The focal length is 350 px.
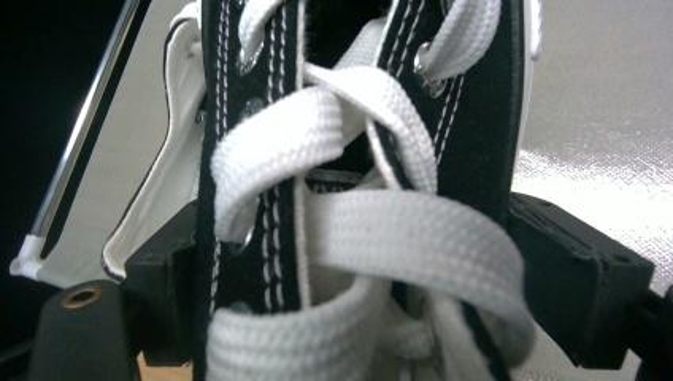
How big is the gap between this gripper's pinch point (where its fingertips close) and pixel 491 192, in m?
0.04

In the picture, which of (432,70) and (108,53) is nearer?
(432,70)

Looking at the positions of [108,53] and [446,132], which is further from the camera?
[108,53]

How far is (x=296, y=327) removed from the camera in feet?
0.16

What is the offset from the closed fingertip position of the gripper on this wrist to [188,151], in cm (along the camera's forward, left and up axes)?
(5.6, 8.1, 2.5)

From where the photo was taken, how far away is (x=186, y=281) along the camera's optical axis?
67 millimetres

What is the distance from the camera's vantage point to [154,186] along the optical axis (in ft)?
0.52

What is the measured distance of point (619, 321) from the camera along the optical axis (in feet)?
0.22

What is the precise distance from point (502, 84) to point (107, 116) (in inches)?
11.77

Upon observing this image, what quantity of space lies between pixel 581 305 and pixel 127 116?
30.1 cm

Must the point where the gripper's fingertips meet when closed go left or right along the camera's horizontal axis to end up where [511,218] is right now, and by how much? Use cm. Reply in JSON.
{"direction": "right", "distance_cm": 3.3}

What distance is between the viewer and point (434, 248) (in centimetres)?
5.1

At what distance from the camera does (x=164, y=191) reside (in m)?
0.16

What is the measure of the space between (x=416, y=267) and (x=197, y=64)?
0.14 metres

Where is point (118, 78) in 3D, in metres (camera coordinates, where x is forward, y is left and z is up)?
(0.284, 0.181, 0.093)

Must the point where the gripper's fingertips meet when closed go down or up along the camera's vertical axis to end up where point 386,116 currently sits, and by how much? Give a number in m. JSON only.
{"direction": "up", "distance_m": 0.019}

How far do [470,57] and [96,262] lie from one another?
25.6 centimetres

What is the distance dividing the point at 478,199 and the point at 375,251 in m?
0.04

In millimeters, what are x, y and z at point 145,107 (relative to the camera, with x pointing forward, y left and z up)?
(265, 147, 64)

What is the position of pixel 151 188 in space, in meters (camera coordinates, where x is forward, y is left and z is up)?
(0.156, 0.083, 0.001)

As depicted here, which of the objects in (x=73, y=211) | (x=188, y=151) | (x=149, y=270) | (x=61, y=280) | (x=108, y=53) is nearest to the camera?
(x=149, y=270)

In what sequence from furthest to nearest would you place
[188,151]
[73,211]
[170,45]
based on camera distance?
1. [73,211]
2. [188,151]
3. [170,45]

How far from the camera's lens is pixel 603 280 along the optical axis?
6.4 cm

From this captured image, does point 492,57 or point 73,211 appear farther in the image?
point 73,211

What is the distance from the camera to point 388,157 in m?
0.06

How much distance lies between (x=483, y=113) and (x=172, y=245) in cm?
6.9

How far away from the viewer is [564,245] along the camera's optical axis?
7.1 cm
